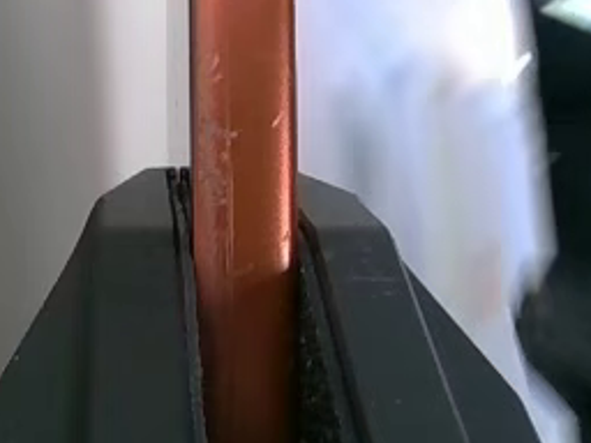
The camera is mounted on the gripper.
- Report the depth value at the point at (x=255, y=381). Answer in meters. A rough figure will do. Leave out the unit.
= 0.07
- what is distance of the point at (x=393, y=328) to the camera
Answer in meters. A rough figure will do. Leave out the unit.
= 0.07
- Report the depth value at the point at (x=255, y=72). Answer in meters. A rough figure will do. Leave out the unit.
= 0.07
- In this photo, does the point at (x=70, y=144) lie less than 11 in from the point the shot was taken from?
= yes
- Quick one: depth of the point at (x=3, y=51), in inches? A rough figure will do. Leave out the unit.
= 5
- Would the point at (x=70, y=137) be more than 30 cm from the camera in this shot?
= no
